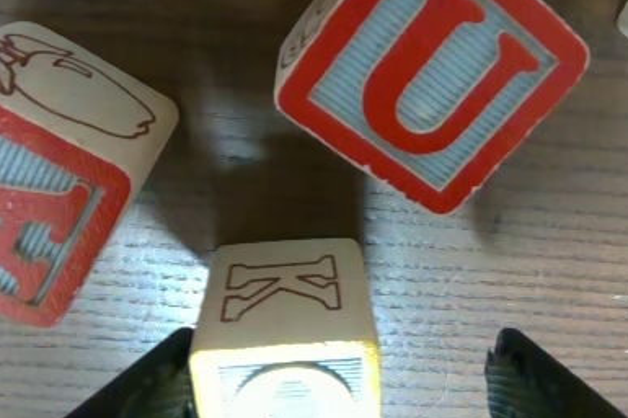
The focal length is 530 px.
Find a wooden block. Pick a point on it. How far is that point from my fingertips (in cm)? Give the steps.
Where the fingertips would meet: at (336, 359), depth ≈ 9.5 cm
Wooden block: at (284, 364), depth ≈ 8.3 cm
Forward = object depth − fingertip depth = 8.3 − 9.5 = -1.2 cm
Right of the fingertips ≈ -0.8 cm
Down from the fingertips ≈ -0.3 cm
Distance = √(forward² + right² + down²) = √((-1.2)² + (-0.8)² + (-0.3)²) = 1.5 cm
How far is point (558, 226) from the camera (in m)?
0.112
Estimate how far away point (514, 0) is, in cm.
6.2
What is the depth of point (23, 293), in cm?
7.3
